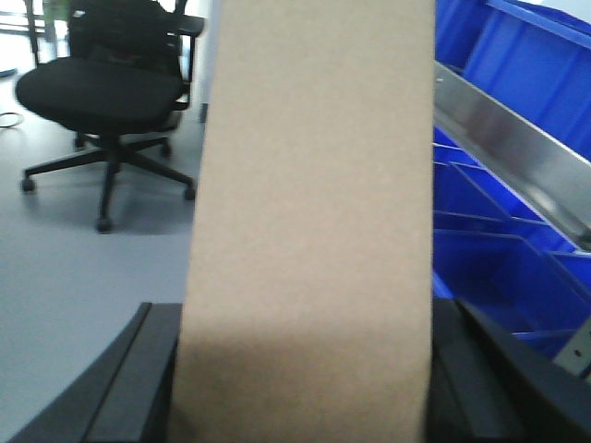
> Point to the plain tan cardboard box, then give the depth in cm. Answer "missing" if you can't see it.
(313, 212), 8.6 centimetres
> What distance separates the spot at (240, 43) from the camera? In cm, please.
9.4 centimetres
